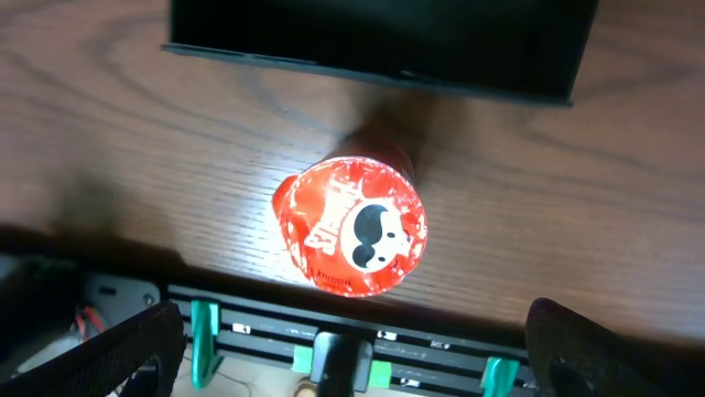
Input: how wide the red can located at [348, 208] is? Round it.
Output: Approximately 7 centimetres.
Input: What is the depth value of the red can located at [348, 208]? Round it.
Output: Approximately 17 centimetres.
